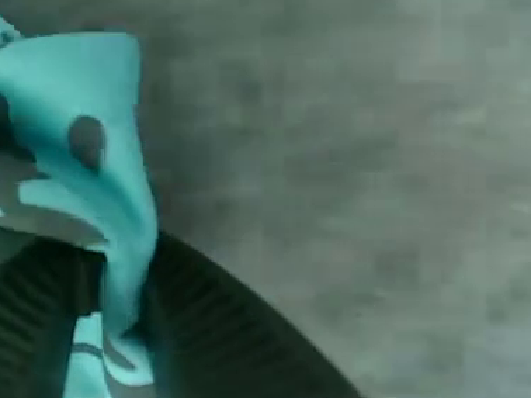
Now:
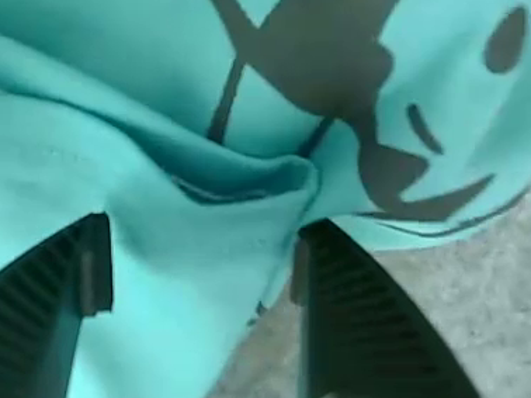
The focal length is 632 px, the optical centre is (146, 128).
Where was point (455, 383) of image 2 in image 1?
on the gripper
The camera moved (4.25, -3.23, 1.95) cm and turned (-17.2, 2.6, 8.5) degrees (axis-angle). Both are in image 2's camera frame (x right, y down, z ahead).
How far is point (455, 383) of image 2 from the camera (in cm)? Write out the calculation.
Match in image 1: it moves with the camera, so can't triangulate
Depth ≈ 8.3 cm
